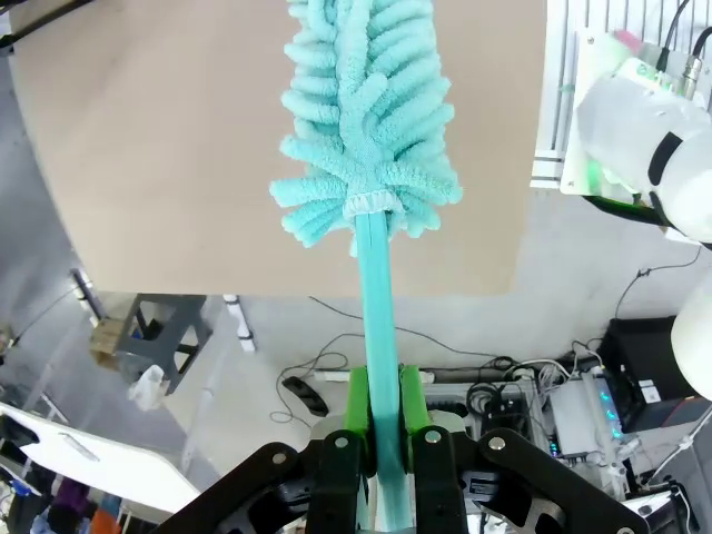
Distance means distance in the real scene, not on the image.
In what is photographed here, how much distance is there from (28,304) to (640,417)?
3425 millimetres

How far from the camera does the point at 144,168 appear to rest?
407 millimetres

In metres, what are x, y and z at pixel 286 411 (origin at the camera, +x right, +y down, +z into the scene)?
(-0.433, 0.810, 2.268)

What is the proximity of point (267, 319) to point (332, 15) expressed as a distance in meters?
1.751

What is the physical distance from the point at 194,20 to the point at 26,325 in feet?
9.685

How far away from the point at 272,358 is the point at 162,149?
168.4 cm

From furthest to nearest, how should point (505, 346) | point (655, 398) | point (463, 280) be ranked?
point (505, 346)
point (655, 398)
point (463, 280)

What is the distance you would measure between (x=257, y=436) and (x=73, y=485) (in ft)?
9.179

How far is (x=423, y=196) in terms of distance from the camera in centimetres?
12.5

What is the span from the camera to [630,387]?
4.573ft

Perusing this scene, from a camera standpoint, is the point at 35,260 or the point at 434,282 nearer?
the point at 434,282

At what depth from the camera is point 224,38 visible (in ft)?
1.047

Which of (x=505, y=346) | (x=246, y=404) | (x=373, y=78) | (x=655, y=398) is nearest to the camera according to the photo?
(x=373, y=78)

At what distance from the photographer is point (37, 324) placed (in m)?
2.119

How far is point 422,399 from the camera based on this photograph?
4.79 inches

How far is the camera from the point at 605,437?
1506 mm

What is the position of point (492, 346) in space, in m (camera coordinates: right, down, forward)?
(0.605, 0.332, 1.758)

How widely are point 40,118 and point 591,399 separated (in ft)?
7.123

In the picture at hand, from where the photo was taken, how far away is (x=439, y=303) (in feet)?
5.324

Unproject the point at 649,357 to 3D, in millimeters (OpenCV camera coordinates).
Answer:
(1258, 365, 1413)

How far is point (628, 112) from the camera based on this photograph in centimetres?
36.4

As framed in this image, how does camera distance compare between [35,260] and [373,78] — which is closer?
[373,78]

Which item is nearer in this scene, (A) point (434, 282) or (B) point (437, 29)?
(B) point (437, 29)
